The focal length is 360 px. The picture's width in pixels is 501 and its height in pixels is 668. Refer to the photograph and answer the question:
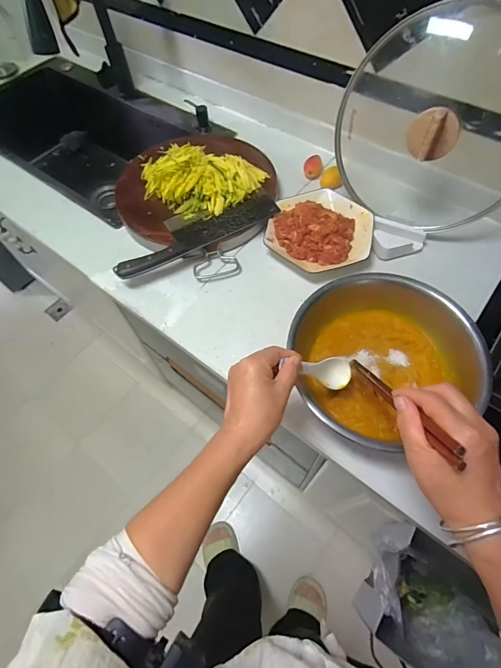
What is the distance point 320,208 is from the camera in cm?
68.6

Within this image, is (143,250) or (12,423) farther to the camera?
(12,423)

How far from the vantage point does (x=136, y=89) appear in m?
0.991

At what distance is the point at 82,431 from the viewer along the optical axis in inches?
57.16

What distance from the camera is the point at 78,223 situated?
2.482ft

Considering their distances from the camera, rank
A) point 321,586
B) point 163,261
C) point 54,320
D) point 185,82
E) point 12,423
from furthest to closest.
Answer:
point 54,320 > point 12,423 > point 321,586 > point 185,82 > point 163,261

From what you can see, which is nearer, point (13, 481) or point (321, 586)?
point (321, 586)

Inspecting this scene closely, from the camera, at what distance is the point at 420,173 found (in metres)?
0.725

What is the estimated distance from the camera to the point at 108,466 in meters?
1.441

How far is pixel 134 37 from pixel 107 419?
1276 mm

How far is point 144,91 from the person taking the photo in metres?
0.995

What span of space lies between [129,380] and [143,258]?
1.003 m

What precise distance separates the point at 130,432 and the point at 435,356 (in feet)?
4.219

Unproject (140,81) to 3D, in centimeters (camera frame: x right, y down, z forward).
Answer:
(-31.0, -71.0, 101.6)

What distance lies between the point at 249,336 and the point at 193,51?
2.488 ft

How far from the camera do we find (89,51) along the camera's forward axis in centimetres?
108.1

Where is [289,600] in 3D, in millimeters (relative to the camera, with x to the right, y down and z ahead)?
(115, 794, 1077)

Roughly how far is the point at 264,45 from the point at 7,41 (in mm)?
832

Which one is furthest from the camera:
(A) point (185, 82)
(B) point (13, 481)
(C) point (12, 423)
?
(C) point (12, 423)

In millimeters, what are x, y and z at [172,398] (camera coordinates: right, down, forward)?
(-291, 243, 1356)

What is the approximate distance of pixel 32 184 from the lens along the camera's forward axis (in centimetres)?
83.1

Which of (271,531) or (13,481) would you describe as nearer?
(271,531)

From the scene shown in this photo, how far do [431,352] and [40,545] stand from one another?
1455 mm
